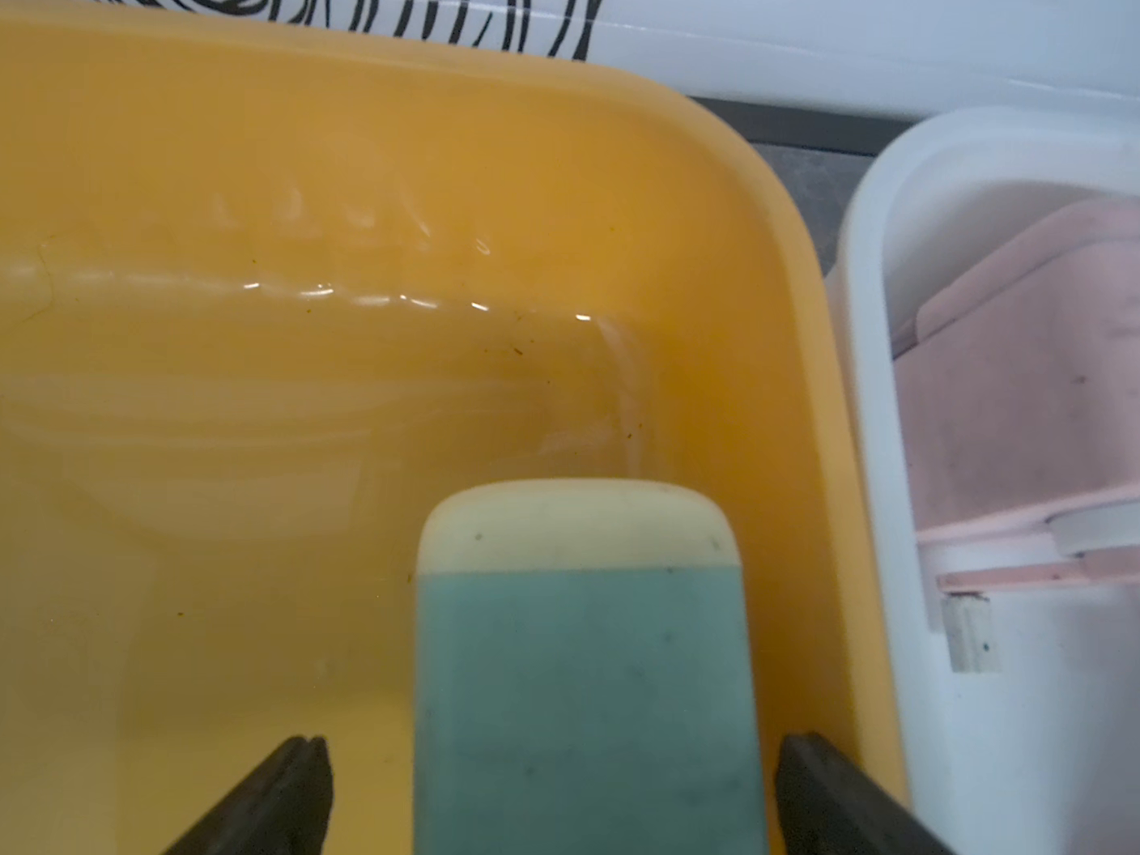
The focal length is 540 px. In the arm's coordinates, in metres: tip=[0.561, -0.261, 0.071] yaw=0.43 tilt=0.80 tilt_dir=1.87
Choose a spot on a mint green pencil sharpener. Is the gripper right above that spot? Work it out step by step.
Mint green pencil sharpener: pixel (585, 718)
Going straight down, the gripper lands at: (550, 757)
Error right in the picture ≈ 0.002 m
Error up in the picture ≈ 0.008 m
Picture right, in the arm's axes = (cos(yaw), sin(yaw)) = (cos(0.43), sin(0.43)) = (0.909, 0.417)
Picture up, in the arm's axes = (-sin(yaw), cos(yaw)) = (-0.417, 0.909)
Move = error right × picture right + error up × picture up = 0.002 × (0.909, 0.417) + 0.008 × (-0.417, 0.909) = (-0.002, 0.008) m
Goal = tip + move = (0.561, -0.261) + (-0.002, 0.008) = (0.559, -0.253) m
Distance to move = √((-0.002)² + 0.008²) = 0.008 m
Lined up (within 0.02 m)? 0.008 < 0.02, so yes
